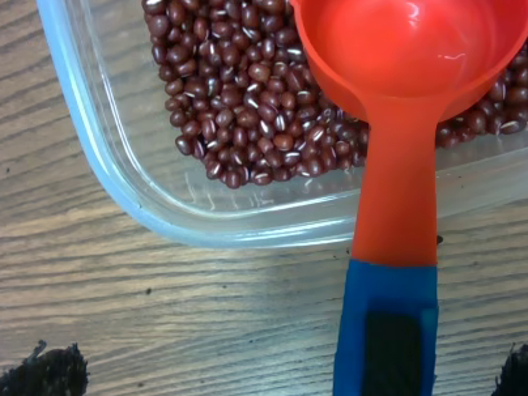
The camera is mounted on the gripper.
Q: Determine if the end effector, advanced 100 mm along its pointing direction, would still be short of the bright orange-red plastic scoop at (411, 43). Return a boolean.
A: false
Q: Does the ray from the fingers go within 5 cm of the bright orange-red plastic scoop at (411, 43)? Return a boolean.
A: false
